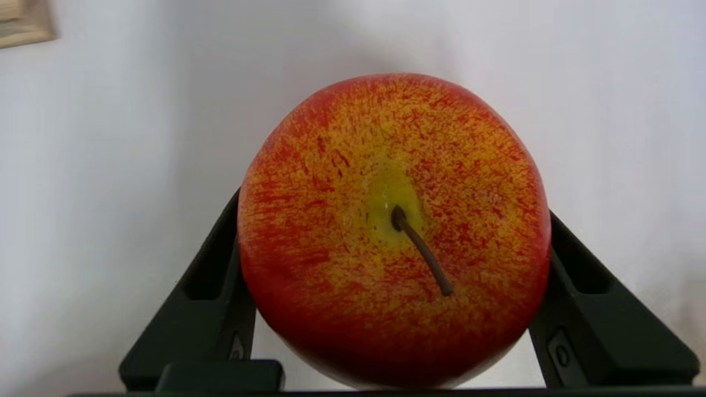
> Point to an apple, then give the depth in meters. Answer in JSON.
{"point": [394, 231], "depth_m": 0.07}
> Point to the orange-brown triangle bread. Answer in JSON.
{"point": null}
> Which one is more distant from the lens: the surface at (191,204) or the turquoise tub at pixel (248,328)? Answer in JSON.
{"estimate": null}
